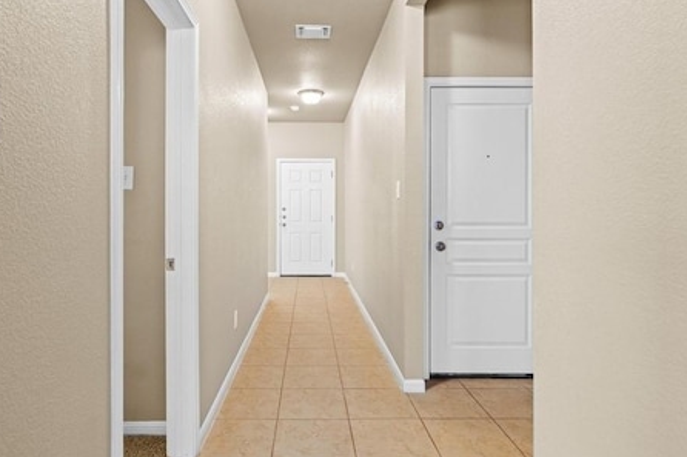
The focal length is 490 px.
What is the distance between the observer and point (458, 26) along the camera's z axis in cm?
320

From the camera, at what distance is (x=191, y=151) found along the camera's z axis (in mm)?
2130

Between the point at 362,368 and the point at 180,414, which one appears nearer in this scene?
the point at 180,414

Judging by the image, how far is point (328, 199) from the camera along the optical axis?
25.7 ft

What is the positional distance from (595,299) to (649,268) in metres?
0.19

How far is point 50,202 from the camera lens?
3.21 ft

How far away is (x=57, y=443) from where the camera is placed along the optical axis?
1.02 metres

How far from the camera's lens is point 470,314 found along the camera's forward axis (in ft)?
10.8

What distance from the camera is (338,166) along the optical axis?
7855mm

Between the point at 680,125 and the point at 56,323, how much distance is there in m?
1.23

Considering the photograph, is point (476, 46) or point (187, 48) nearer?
point (187, 48)

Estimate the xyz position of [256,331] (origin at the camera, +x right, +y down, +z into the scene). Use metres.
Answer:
(-0.79, 0.93, 4.41)

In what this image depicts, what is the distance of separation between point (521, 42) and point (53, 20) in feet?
9.77

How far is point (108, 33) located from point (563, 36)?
3.76 feet

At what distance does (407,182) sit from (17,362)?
7.88 ft

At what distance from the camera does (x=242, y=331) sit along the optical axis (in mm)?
3679

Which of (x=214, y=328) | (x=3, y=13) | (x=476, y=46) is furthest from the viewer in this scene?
(x=476, y=46)

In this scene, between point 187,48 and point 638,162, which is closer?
point 638,162

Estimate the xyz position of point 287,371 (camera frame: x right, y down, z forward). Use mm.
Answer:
(-391, 982, 3357)

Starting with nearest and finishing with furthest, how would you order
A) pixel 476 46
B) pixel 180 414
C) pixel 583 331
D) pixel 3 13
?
1. pixel 3 13
2. pixel 583 331
3. pixel 180 414
4. pixel 476 46

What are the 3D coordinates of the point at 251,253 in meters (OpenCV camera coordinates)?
(-0.82, 0.22, 4.30)

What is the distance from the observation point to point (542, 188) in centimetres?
131

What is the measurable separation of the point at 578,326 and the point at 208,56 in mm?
2115
